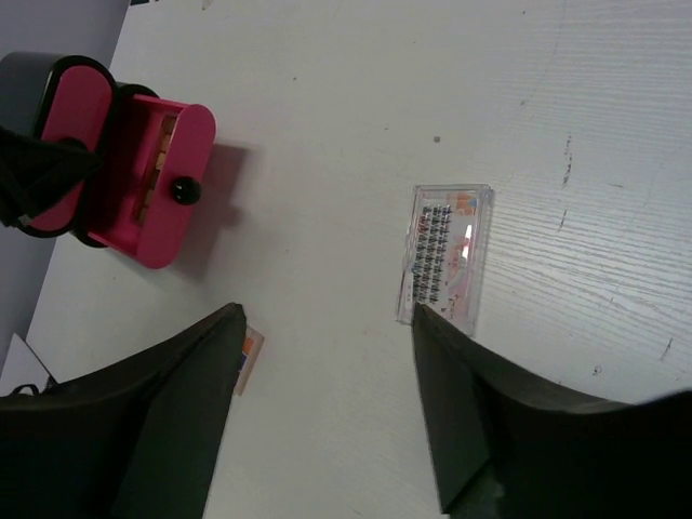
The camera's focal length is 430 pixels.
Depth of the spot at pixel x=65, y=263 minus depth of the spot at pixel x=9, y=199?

approx. 431mm

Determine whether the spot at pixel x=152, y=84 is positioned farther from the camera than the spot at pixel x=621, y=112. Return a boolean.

true

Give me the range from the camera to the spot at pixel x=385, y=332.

approx. 368mm

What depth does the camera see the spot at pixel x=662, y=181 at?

approx. 272mm

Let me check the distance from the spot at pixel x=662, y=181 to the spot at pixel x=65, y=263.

approx. 866mm

